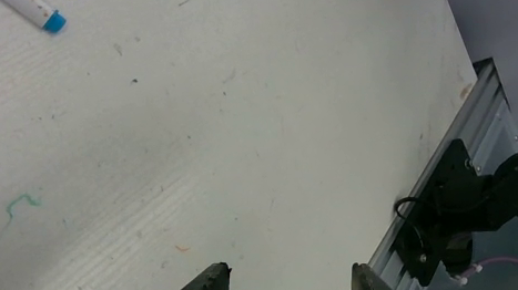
my fingertips and the white pen located at x=36, y=8, less than 8 cm apart?
A) Yes
B) No
B)
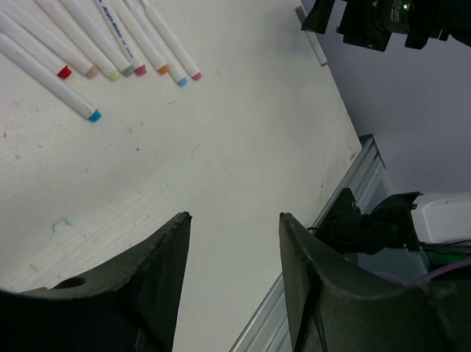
my fingertips and the thin white plastic pen located at x=48, y=5, less than 50 cm apart?
A) No
B) Yes
B)
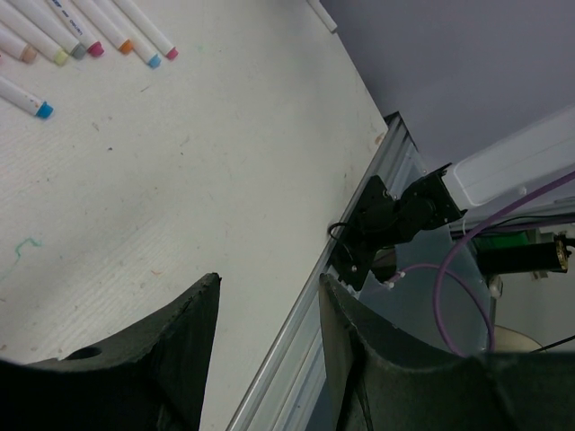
my fingertips and the white pen located at x=138, y=21, less than 57 cm apart?
A) Yes
B) No
A)
